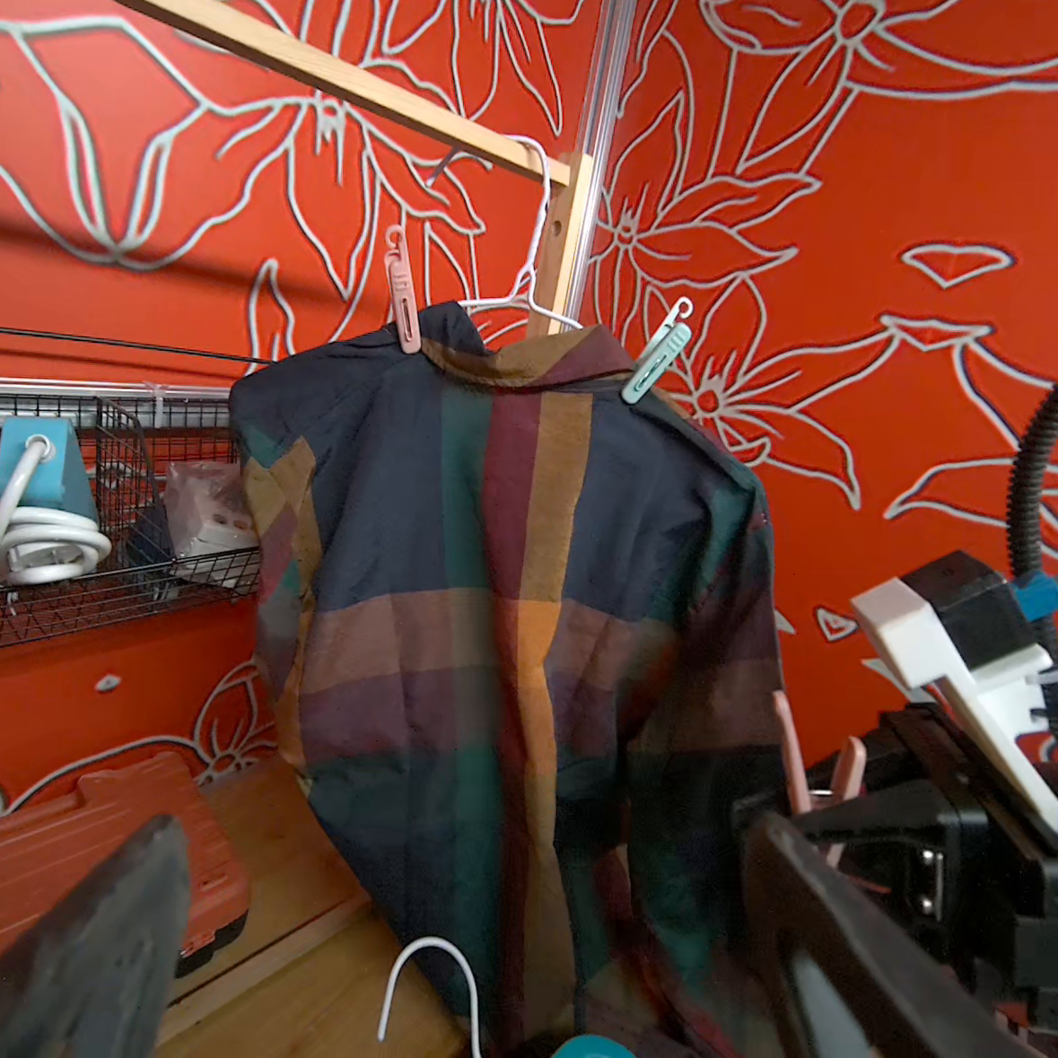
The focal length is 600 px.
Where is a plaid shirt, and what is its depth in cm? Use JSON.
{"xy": [517, 625], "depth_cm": 39.0}
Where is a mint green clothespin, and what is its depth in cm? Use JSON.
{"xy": [672, 334], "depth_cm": 40.0}
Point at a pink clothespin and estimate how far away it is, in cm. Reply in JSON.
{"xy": [403, 304], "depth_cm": 38.1}
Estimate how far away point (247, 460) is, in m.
0.39
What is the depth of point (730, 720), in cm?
40.3
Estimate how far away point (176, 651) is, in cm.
61.1
